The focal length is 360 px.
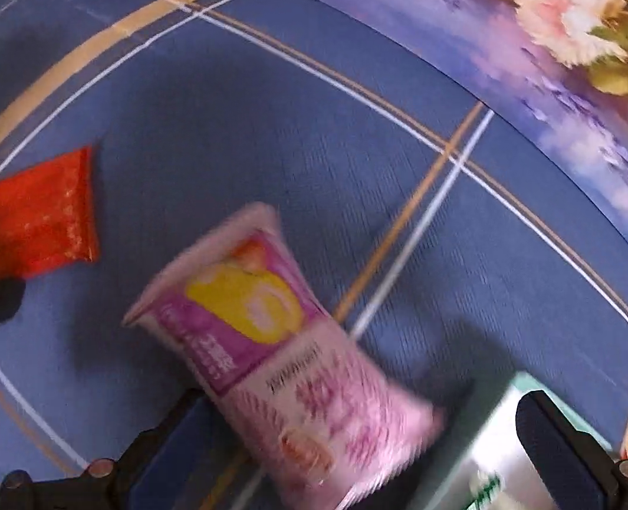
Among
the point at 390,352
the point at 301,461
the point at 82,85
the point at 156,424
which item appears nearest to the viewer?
the point at 301,461

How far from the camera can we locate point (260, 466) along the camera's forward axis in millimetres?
124

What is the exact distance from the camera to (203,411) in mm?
100

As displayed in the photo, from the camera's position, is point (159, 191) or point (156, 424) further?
point (159, 191)

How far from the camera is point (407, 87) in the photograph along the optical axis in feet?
0.682

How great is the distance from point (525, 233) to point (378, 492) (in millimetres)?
161

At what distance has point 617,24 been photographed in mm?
124

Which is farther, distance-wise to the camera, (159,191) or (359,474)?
(159,191)

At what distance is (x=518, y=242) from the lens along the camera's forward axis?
0.181 metres

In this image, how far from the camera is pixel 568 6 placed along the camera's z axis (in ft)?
0.451

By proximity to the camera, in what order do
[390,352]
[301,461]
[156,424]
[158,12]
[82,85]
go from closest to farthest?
[301,461]
[156,424]
[390,352]
[82,85]
[158,12]

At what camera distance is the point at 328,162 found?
176 mm

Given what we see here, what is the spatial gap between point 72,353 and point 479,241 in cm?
20.2

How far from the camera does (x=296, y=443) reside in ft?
0.320

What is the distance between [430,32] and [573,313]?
8.15 inches

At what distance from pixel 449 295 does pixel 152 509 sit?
148 millimetres

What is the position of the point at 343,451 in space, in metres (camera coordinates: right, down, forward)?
(0.008, 0.060, 0.098)

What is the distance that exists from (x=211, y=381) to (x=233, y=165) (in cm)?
10.3

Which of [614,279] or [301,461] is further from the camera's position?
[614,279]

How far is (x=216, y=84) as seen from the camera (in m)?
0.183

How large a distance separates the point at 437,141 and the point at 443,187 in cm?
3.2

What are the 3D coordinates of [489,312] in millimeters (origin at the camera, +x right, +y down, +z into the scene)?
(87, 28, 163)

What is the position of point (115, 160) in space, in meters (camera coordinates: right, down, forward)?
(-0.100, -0.048, 0.158)
